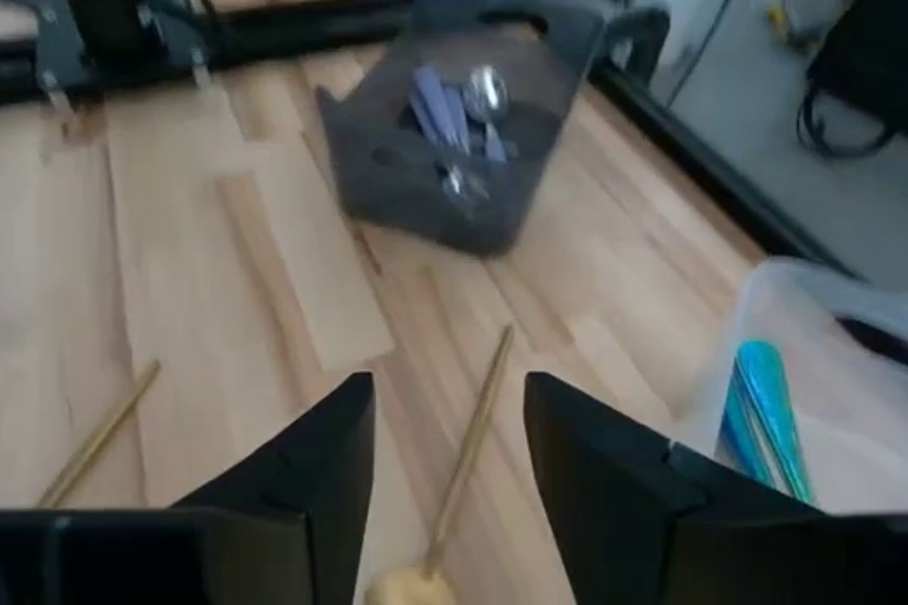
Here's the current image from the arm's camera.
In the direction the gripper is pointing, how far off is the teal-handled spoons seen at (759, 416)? 13.0 cm
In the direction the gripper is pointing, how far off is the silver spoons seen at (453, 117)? 34.8 cm
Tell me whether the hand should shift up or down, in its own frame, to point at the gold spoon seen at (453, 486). down
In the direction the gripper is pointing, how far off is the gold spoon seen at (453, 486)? 11.7 cm
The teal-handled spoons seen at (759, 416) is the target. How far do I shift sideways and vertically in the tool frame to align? 15.5 cm right and 9.0 cm down
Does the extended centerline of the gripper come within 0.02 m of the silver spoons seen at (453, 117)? nope
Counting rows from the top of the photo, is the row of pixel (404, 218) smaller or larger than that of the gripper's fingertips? smaller
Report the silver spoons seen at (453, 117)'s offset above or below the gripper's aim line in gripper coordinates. 3.2 cm up
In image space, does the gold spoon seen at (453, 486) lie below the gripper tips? yep
